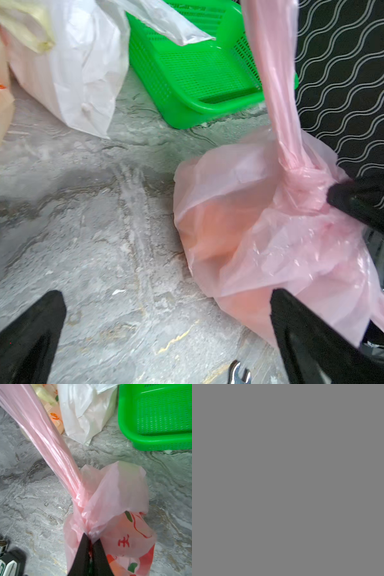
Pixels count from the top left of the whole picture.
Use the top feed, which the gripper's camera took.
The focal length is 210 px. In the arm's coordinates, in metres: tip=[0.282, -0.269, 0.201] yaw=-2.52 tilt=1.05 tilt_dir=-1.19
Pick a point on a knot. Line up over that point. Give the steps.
Knot: at (303, 184)
Where the gripper would land: (107, 311)
Error right in the image ≈ 0.118 m
Error up in the image ≈ 0.081 m
Image right, in the arm's axes = (cos(yaw), sin(yaw)) = (cos(-2.52), sin(-2.52)) = (-0.813, -0.582)
Image up, in the arm's axes = (-sin(yaw), cos(yaw)) = (0.582, -0.813)
Move = error right * image right + error up * image up = 0.118 * (-0.813, -0.582) + 0.081 * (0.582, -0.813) = (-0.049, -0.135) m
New position = tip + move = (0.282, -0.269) + (-0.049, -0.135) = (0.233, -0.404) m
Length of the move = sqrt((-0.049)^2 + (-0.135)^2) = 0.144 m
Already lined up (within 0.02 m)? 0.144 >= 0.02, so no
